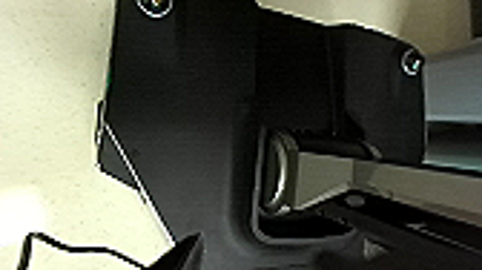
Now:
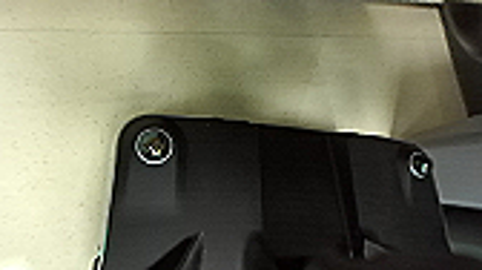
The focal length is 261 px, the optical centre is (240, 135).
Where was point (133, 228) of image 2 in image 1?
[134, 73]
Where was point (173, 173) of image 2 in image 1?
[173, 28]
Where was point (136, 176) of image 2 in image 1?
[136, 26]
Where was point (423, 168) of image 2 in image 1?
[414, 64]
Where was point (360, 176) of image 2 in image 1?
[353, 64]
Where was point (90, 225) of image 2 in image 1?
[92, 104]
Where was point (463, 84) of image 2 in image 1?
[475, 11]
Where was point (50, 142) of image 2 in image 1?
[48, 19]
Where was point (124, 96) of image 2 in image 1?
out of view
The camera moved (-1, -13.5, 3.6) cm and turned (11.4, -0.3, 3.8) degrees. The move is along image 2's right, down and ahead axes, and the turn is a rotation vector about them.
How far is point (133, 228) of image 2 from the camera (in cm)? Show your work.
Match in image 1: (134, 73)
Lens distortion: small
With the camera's turn undone = (134, 73) rotated by (-11.4, 0.3, -3.8) degrees = (136, 133)
Parallax in y = 133 - 228 = -95 px
Pixels from centre = 133 - 135 = -2 px
Depth = (focal length × move down - pixels from centre × move ahead) / parallax = (261 × (-13.5) - (-2) × 3.6) / (-95) = (-3523.5 - (-7.2)) / (-95) = -3516.3 / (-95) = 37.0 cm
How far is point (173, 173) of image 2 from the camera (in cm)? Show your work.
Match in image 1: (173, 28)
Lens distortion: small
With the camera's turn undone = (173, 28) rotated by (-11.4, 0.3, -3.8) degrees = (173, 89)
Parallax in y = 89 - 173 = -84 px
Pixels from centre = 89 - 135 = -46 px
Depth = (focal length × move down - pixels from centre × move ahead) / parallax = (261 × (-13.5) - (-46) × 3.6) / (-84) = (-3523.5 - (-165.6)) / (-84) = -3357.9 / (-84) = 40.0 cm
